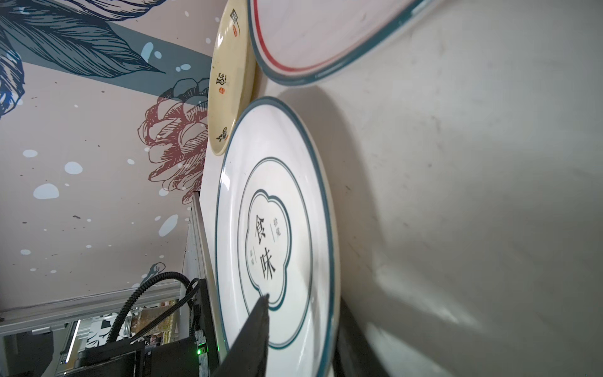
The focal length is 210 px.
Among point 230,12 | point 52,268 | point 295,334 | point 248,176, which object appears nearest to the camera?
point 295,334

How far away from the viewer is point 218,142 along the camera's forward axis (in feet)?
0.851

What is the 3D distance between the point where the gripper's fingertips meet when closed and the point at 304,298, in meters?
0.014

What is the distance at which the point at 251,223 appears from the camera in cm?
17.4

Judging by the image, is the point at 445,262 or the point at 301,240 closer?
the point at 445,262

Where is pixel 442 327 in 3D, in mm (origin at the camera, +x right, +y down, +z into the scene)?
(41, 38, 61)

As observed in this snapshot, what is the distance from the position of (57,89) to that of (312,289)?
0.471 meters

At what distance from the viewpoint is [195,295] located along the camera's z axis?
1.097ft

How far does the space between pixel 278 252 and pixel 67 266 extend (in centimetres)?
58.8

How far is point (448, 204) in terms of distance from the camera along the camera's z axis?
6.0 cm

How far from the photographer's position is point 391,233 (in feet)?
0.245

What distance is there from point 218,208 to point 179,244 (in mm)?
418

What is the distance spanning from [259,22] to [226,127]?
0.144 m

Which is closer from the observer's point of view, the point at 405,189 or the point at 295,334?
the point at 405,189

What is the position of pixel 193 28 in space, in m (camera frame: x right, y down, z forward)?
(-0.181, -0.248, 0.356)

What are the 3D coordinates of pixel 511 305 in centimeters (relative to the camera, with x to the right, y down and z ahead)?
(4.9, 2.6, 4.9)

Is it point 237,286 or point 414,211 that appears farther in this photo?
point 237,286

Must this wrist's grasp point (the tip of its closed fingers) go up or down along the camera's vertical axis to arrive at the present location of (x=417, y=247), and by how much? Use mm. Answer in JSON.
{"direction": "up", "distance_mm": 32}

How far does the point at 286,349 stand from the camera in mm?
115

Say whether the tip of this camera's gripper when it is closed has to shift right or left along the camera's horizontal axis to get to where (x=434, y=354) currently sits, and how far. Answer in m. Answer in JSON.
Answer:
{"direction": "right", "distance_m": 0.041}

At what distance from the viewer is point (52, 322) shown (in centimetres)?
46.1

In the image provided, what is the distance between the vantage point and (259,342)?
7.0 centimetres

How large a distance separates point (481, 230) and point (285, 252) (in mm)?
96

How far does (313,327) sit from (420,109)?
95 millimetres

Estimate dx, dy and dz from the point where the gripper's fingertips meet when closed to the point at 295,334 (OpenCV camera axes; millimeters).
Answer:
(-2, 23, 16)

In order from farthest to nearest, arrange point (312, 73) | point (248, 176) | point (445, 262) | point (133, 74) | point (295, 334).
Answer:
point (133, 74)
point (248, 176)
point (295, 334)
point (312, 73)
point (445, 262)

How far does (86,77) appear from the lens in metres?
0.328
